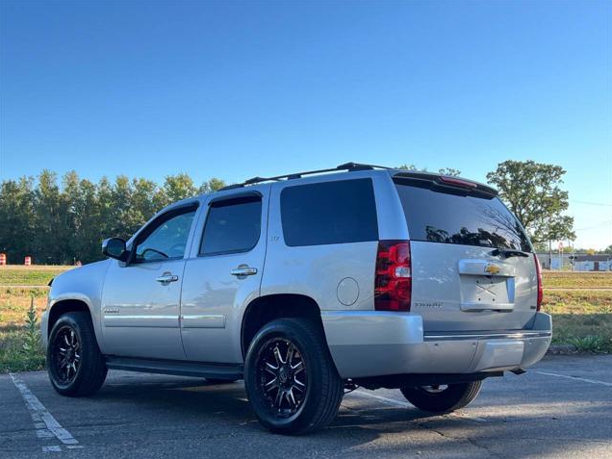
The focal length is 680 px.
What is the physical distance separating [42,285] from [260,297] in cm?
3668

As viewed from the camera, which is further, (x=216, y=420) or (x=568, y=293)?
(x=568, y=293)

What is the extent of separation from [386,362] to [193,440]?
1.55 metres

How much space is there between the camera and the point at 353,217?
202 inches

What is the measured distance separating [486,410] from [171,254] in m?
3.34

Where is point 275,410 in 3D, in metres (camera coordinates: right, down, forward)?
(-0.23, 1.39, 5.24)

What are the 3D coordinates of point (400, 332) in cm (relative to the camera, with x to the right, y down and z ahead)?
(64, 70, 465)

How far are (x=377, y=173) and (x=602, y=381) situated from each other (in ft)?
16.8

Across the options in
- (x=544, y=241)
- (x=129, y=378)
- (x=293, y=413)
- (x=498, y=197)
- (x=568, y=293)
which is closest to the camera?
(x=293, y=413)

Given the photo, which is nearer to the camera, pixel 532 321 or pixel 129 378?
pixel 532 321

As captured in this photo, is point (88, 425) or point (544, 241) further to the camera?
point (544, 241)

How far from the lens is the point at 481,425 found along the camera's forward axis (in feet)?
18.9

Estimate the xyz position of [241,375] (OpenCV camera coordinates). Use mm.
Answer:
(-533, 1201, 5614)

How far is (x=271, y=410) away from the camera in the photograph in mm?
5255

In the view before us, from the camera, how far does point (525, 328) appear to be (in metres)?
5.50

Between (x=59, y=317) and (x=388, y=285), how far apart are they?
4439mm

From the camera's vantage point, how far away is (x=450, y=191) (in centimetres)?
551

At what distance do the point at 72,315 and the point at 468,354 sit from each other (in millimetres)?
4283

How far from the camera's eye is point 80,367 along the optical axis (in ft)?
22.6

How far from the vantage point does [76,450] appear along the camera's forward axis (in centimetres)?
468

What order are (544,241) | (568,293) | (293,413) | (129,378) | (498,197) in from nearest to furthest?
(293,413) < (498,197) < (129,378) < (568,293) < (544,241)

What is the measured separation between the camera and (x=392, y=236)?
484 cm

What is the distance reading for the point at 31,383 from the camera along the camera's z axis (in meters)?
8.05
